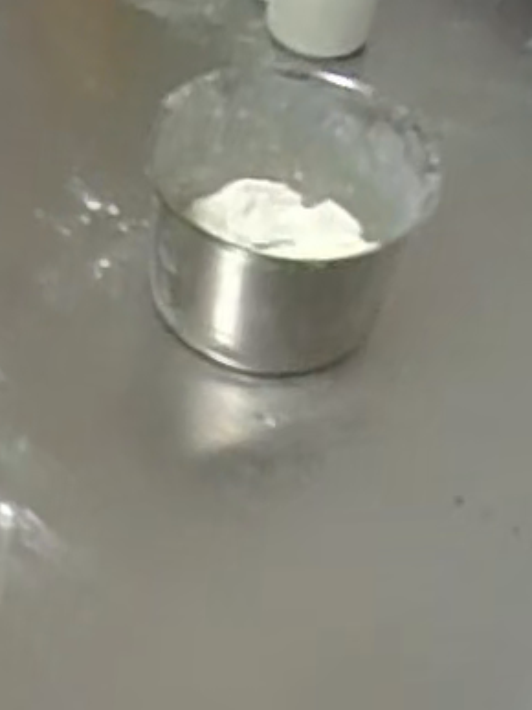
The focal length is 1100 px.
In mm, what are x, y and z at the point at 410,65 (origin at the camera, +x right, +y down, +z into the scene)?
(111, -225, 922)

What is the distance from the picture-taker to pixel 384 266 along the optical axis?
0.655m

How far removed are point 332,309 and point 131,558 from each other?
0.194 metres

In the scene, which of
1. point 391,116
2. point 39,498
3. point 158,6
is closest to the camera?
point 39,498

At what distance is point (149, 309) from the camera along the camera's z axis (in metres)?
0.737

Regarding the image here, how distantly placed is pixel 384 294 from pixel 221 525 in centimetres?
16.9

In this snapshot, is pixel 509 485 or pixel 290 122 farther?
pixel 290 122

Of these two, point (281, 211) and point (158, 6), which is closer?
point (281, 211)

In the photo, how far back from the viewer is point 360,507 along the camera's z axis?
0.641 metres

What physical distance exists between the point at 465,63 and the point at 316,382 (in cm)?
34.4

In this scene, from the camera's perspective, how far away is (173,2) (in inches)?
37.10

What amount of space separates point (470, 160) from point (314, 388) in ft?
0.827

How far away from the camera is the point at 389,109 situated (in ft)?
2.340

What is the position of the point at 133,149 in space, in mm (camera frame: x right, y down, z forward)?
(-95, -143, 797)

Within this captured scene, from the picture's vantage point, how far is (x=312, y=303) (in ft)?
2.198

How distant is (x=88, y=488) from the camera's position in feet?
2.111

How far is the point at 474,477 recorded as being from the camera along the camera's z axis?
65.8 centimetres

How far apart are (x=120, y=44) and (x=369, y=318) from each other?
351 mm

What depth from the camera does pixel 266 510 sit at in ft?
2.105

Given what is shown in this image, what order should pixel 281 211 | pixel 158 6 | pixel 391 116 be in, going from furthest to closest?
pixel 158 6, pixel 281 211, pixel 391 116

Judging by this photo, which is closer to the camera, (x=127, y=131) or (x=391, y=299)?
(x=391, y=299)

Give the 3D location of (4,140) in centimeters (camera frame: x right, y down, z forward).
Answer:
(-19.4, -15.8, 83.1)

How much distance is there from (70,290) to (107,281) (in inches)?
1.01
